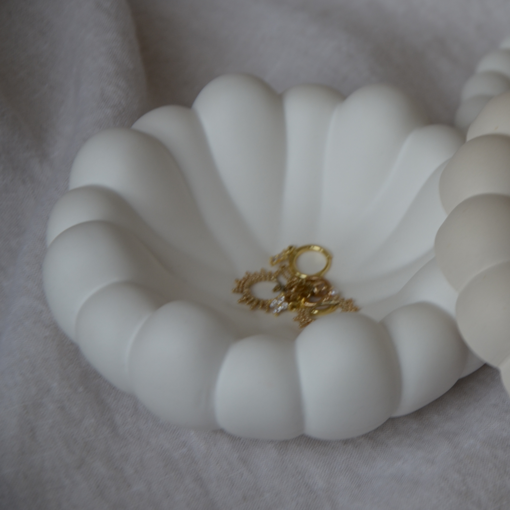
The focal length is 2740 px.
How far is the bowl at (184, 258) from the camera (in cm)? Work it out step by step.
Opposite edges: (46, 293), (456, 293)
Physical span ≈ 10.8 cm
Span in pixels = 456 - 46 = 410 px
Distance = focal length · physical span / span in pixels = 2740 · 10.8 / 410 = 72.2 cm
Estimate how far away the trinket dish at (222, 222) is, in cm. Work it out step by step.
Opposite edges: (46, 293), (454, 293)
Physical span ≈ 10.7 cm
Span in pixels = 454 - 46 = 408 px
Distance = focal length · physical span / span in pixels = 2740 · 10.7 / 408 = 71.9 cm
